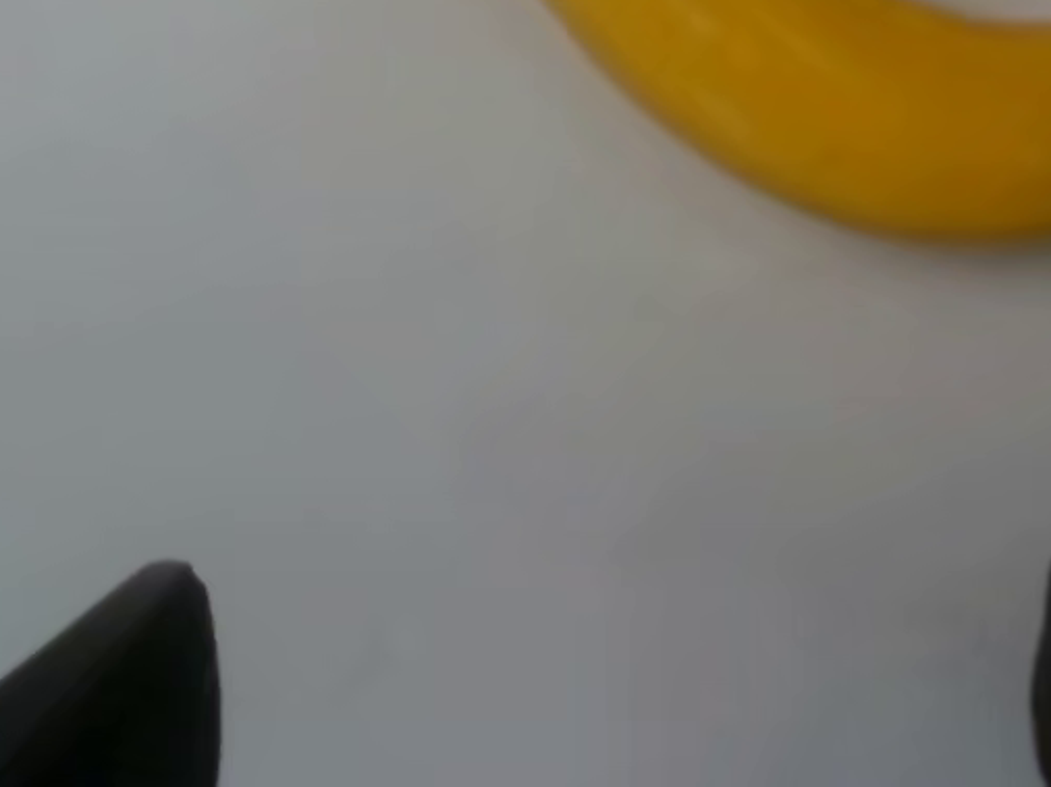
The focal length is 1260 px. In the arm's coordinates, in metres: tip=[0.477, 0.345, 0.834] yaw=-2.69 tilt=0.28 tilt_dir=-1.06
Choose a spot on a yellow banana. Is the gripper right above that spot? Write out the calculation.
Yellow banana: at (892, 113)
Going straight down, the gripper lands at: (605, 381)
Error right in the image ≈ 0.046 m
Error up in the image ≈ 0.050 m
Image right, in the arm's axes = (cos(yaw), sin(yaw)) = (cos(-2.69), sin(-2.69)) = (-0.900, -0.436)
Image up, in the arm's axes = (-sin(yaw), cos(yaw)) = (0.436, -0.900)
Move = error right × image right + error up × image up = 0.046 × (-0.900, -0.436) + 0.050 × (0.436, -0.900) = (-0.020, -0.065) m
Target = tip + move = (0.477, 0.345) + (-0.020, -0.065) = (0.457, 0.280) m
Distance to move = √((-0.020)² + (-0.065)²) = 0.068 m
Lined up (within 0.02 m)? 0.068 ≥ 0.02, so no
